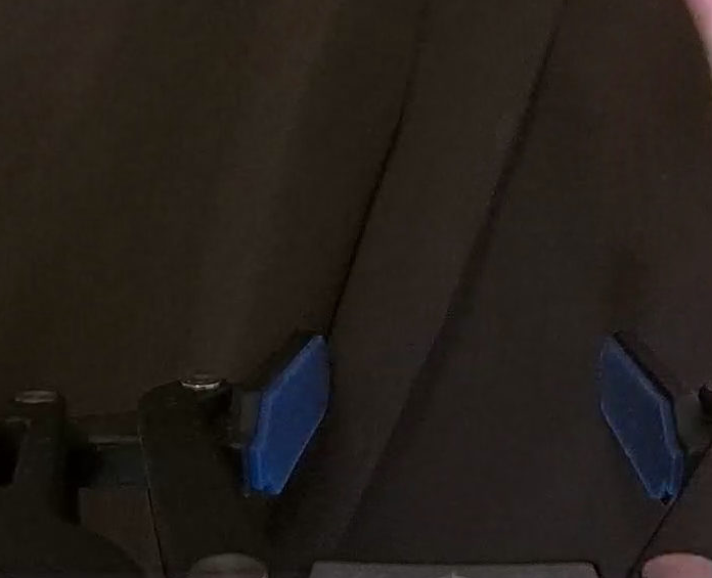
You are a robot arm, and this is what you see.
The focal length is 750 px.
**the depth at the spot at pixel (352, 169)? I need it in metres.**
0.160 metres

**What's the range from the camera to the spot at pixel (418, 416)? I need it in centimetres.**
15.6 centimetres

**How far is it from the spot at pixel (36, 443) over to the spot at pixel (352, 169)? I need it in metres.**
0.096 metres

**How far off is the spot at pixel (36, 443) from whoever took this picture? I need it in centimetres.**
8.3 centimetres

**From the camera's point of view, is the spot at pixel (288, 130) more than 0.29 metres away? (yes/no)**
no

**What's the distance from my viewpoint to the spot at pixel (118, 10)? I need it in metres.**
0.178 metres

